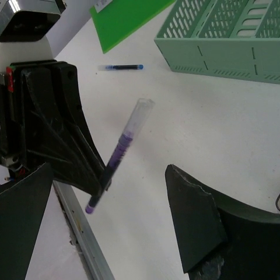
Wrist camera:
is the gripper right of the pen at (126,137)
No.

Is the gripper going to be short of the pen at (126,137) even after moving 0.01 metres in the direction it points?
Yes.

